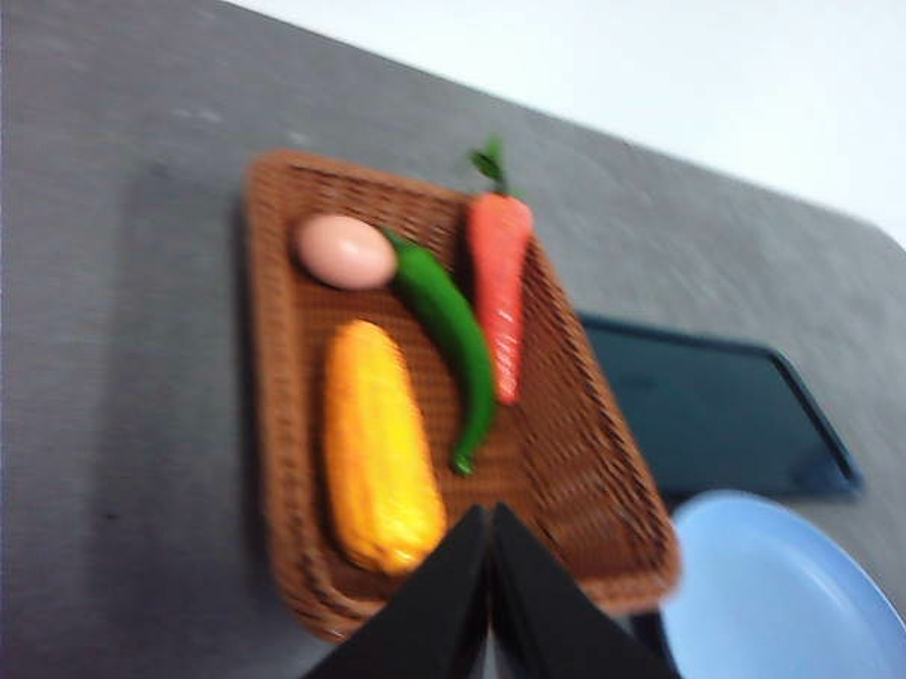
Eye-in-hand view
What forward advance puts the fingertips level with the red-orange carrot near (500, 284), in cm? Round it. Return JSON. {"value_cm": 32}
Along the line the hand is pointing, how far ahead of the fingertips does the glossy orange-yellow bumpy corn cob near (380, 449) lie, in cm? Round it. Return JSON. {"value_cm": 17}
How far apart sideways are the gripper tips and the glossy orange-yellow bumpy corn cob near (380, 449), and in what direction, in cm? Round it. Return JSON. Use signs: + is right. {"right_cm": -5}
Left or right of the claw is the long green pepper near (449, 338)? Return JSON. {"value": "left"}
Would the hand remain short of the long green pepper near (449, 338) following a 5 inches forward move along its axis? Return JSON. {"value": true}
